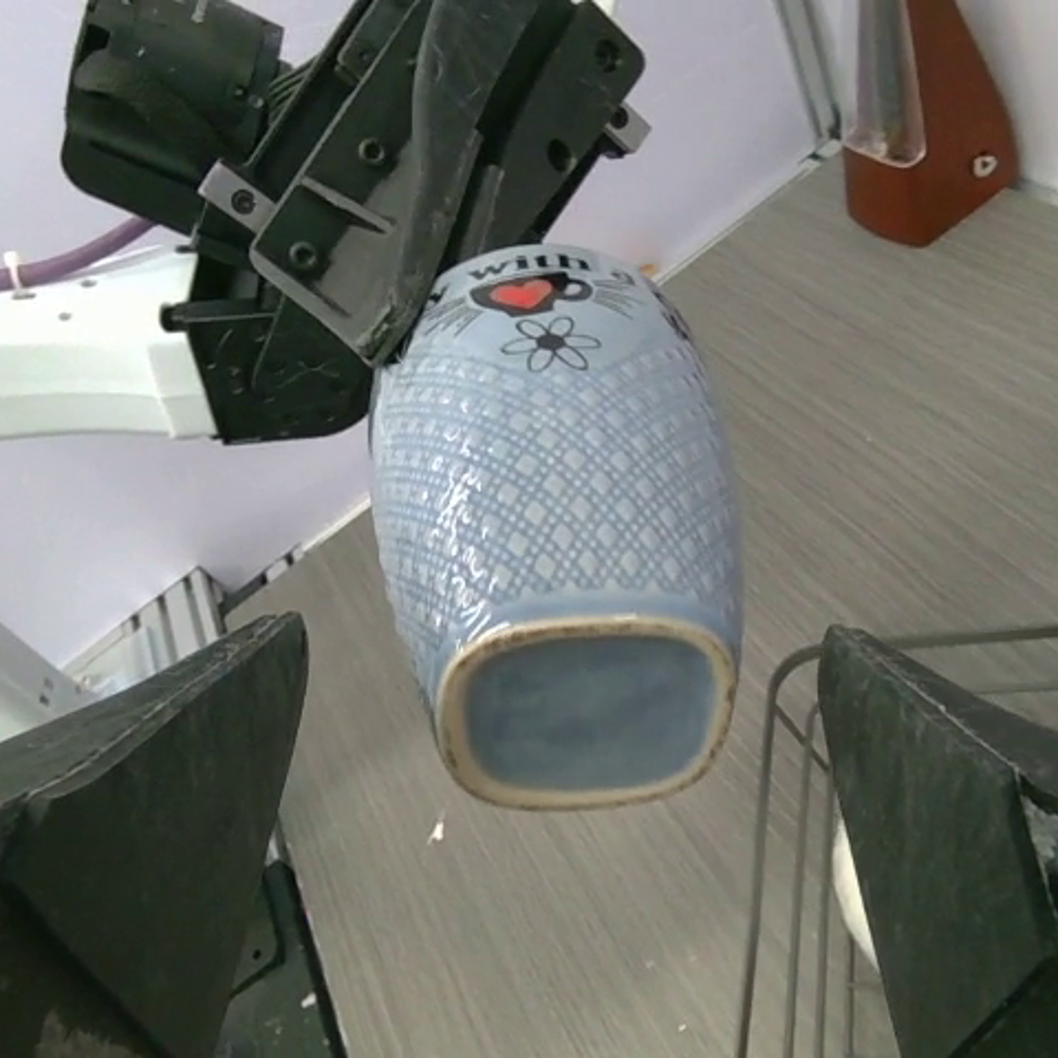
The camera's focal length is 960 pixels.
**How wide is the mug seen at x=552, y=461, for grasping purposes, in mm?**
55 millimeters.

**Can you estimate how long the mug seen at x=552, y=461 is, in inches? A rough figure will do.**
4 inches.

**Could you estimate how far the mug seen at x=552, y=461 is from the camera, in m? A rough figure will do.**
0.13 meters.

